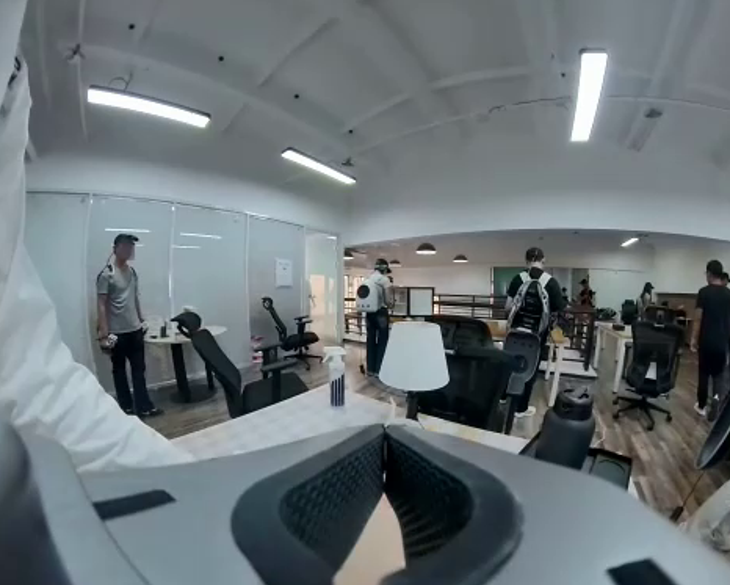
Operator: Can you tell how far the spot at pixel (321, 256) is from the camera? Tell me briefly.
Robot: The camera is 4.8 m from the spot at pixel (321, 256).
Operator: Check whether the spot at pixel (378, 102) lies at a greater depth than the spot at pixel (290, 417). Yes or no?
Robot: yes
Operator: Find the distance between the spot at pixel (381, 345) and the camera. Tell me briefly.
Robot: 3.1 m or so.
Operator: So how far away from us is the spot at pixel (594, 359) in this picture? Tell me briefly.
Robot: It's about 2.7 m away.
